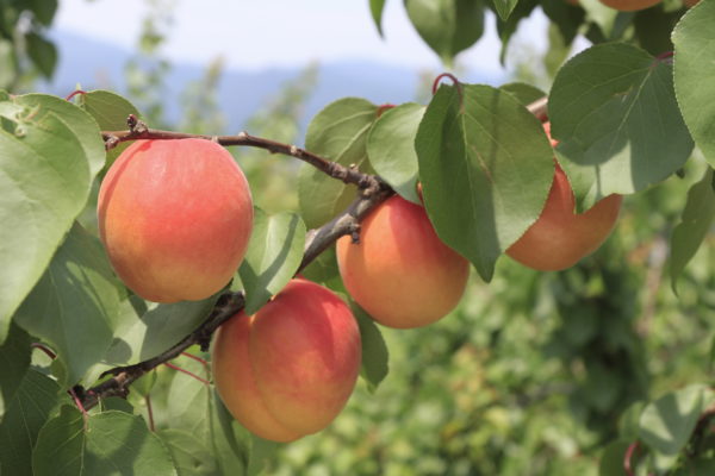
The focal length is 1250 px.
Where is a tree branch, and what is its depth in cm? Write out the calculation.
Position in the image: (237, 301)
Opposite edges: (76, 387), (545, 98)
Size in pixels = sqrt((545 - 76)**2 + (387 - 98)**2) = 551 px
Real size ~ 18.7 cm
Depth = focal length * real size / size in pixels = 1250 * 18.7 / 551 = 42.4 cm
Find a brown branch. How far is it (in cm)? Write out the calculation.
Position in the image: (236, 299)
Opposite edges: (86, 408), (391, 189)
Size in pixels = sqrt((391 - 86)**2 + (408 - 189)**2) = 375 px
Real size ~ 12.8 cm
Depth = focal length * real size / size in pixels = 1250 * 12.8 / 375 = 42.7 cm
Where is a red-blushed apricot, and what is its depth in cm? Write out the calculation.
Position in the image: (288, 362)
Opposite edges: (242, 424), (337, 296)
Size in pixels = sqrt((337 - 242)**2 + (424 - 296)**2) = 159 px
Real size ~ 5.3 cm
Depth = focal length * real size / size in pixels = 1250 * 5.3 / 159 = 41.7 cm
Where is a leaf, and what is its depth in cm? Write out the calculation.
Position in the image: (482, 170)
Opposite edges: (474, 85), (491, 275)
Size in pixels = sqrt((491 - 474)**2 + (275 - 85)**2) = 191 px
Real size ~ 6.0 cm
Depth = focal length * real size / size in pixels = 1250 * 6.0 / 191 = 39.3 cm
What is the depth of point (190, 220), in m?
0.36
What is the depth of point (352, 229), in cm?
43.2
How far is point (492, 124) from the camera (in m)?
0.40
